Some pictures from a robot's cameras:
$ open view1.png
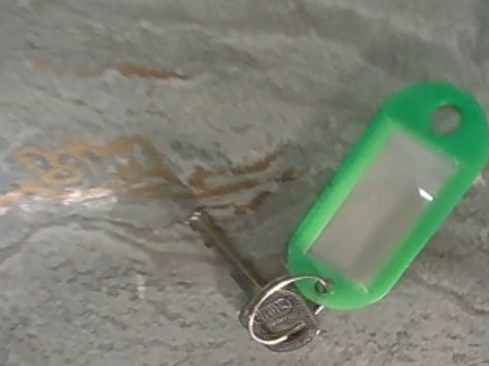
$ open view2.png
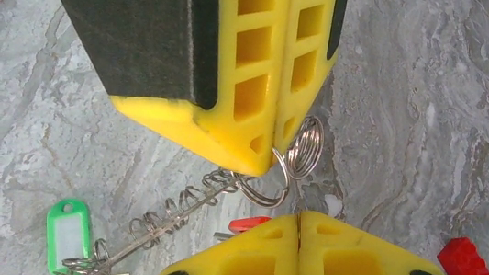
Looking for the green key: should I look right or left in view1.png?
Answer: right
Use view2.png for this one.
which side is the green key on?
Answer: left
